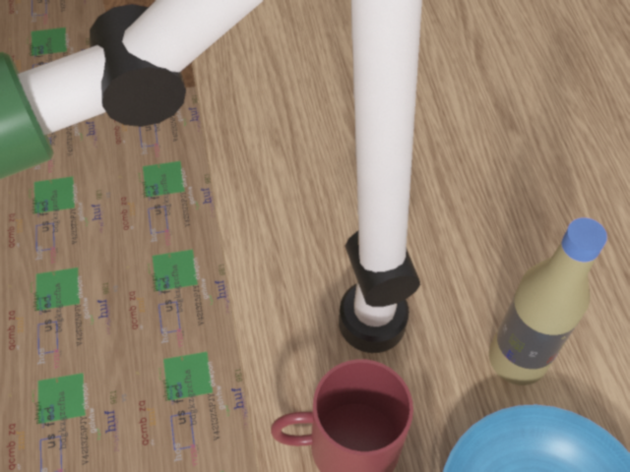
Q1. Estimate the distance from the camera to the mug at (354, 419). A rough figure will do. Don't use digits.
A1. seventy-eight centimetres

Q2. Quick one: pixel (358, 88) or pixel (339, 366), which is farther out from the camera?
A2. pixel (339, 366)

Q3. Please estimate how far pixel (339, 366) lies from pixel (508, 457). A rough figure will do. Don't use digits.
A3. nineteen centimetres

